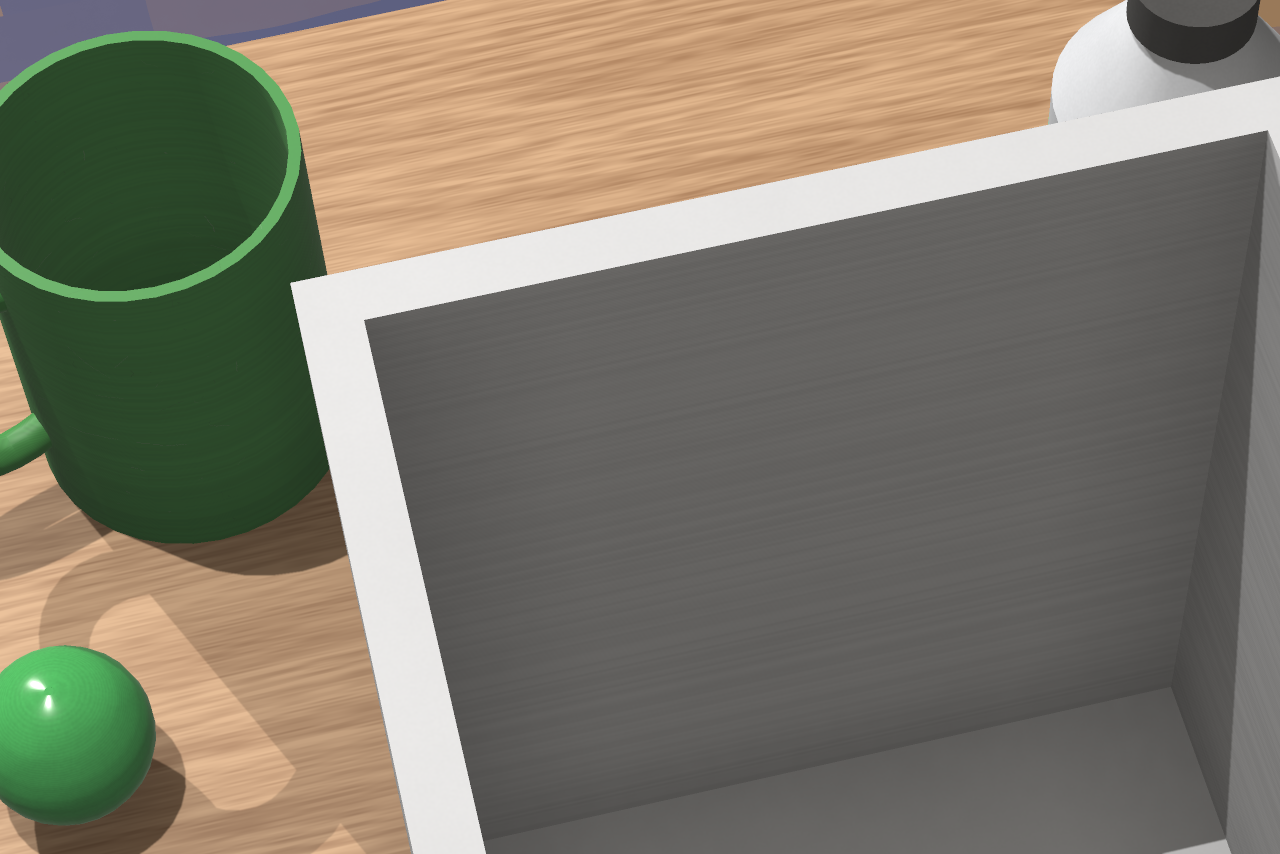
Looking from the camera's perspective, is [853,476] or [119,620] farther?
[119,620]

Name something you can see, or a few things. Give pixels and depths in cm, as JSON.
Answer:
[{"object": "ball", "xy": [72, 735], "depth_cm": 81.3}]

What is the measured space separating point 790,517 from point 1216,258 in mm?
108

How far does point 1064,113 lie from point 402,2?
140.1cm

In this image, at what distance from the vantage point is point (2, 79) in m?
2.171

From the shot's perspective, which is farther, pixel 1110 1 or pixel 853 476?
pixel 1110 1

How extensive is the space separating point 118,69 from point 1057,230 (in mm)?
273

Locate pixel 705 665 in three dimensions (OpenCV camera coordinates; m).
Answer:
(0.015, 0.054, 0.789)

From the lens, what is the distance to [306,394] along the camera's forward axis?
34.09 inches

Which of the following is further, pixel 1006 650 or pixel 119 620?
pixel 119 620

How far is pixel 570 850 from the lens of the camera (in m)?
0.832

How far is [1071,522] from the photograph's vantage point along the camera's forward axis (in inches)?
30.47

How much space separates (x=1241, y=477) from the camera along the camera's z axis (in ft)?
2.437

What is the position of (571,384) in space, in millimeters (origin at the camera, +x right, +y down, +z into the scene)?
(-13, -8, 686)

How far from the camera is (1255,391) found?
2.353 feet

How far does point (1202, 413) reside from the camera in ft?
2.457

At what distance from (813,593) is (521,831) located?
4.26 inches

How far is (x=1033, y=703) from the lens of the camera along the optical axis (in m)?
0.841
